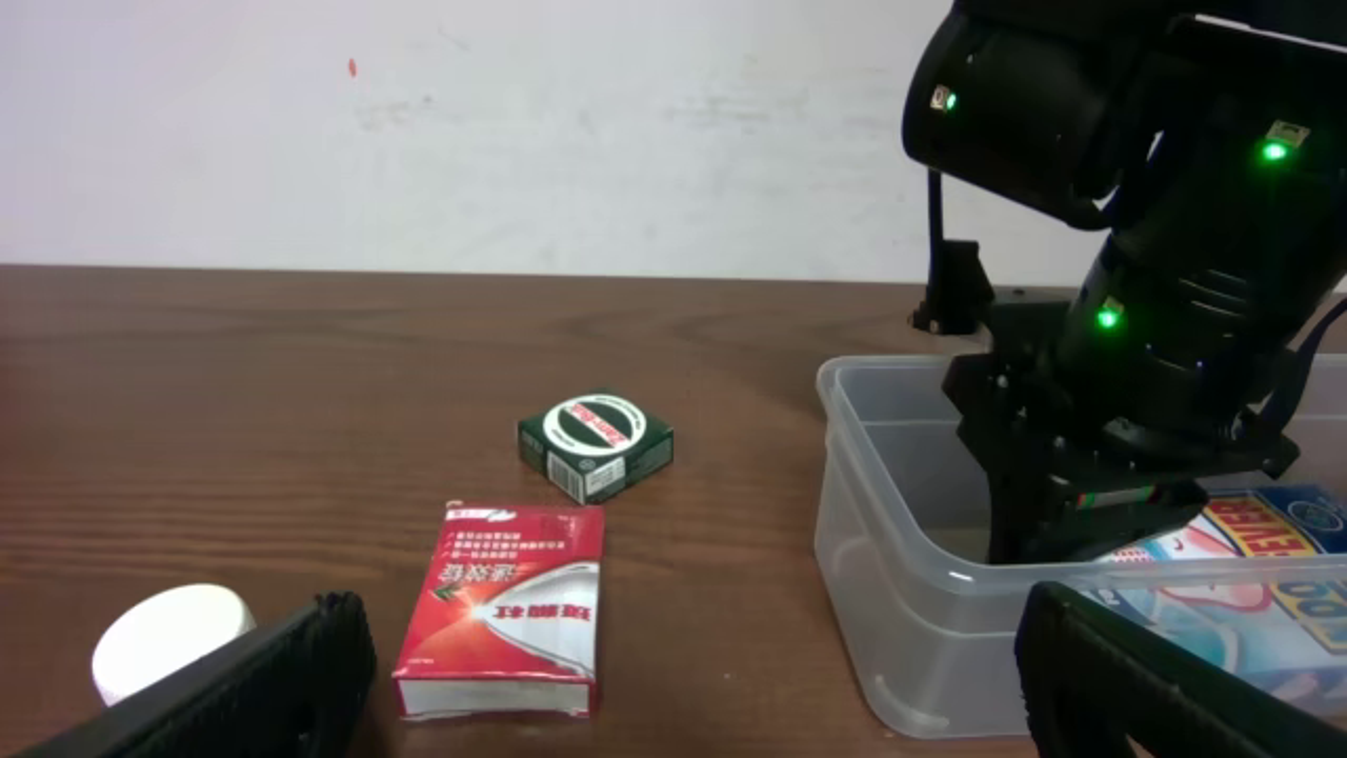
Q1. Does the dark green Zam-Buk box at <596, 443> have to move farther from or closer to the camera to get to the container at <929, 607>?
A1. Closer.

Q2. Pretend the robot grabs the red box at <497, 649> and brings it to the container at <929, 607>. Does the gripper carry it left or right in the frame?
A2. Right.

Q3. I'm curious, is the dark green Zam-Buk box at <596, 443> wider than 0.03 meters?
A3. Yes.

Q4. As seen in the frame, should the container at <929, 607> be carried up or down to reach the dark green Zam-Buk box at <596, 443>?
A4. Up.

